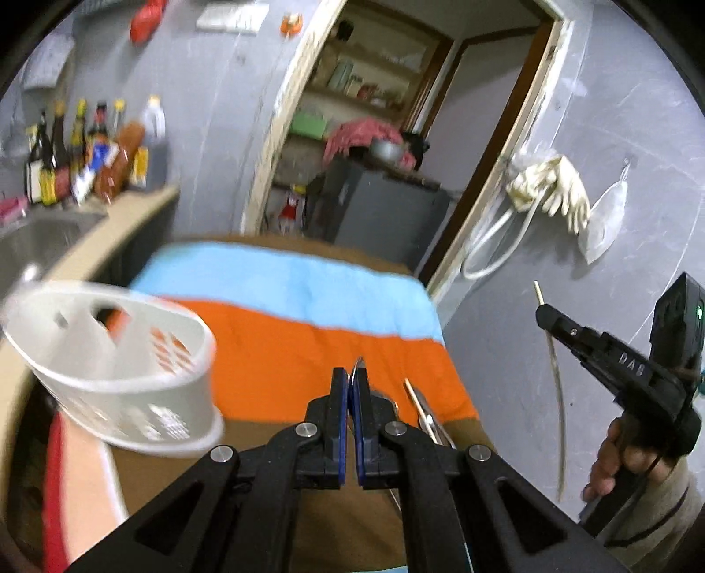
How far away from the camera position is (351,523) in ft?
0.614

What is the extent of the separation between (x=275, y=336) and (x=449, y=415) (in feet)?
0.852

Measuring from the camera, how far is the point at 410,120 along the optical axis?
1.576 m

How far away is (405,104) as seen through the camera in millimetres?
1588

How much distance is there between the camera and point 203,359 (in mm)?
135

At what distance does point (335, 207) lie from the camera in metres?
1.256

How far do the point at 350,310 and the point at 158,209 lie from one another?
20.18 inches

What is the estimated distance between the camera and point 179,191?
598 millimetres

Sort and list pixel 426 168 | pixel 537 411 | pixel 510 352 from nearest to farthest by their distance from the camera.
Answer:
pixel 537 411, pixel 510 352, pixel 426 168

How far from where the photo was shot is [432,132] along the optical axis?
148.2cm

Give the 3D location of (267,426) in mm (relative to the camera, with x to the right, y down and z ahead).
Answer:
(-81, 118, 243)

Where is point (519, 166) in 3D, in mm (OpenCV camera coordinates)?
(535, -441, 643)

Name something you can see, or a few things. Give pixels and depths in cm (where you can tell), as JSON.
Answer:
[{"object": "orange-and-blue cloth", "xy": [308, 308], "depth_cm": 39.7}, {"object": "table", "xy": [187, 481], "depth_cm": 5.1}, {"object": "thin metal utensil", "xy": [358, 365]}]

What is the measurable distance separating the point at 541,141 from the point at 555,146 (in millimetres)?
60

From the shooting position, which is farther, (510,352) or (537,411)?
(510,352)

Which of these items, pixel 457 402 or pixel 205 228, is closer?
pixel 457 402

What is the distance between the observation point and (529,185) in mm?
605

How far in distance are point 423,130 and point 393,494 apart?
2008 millimetres
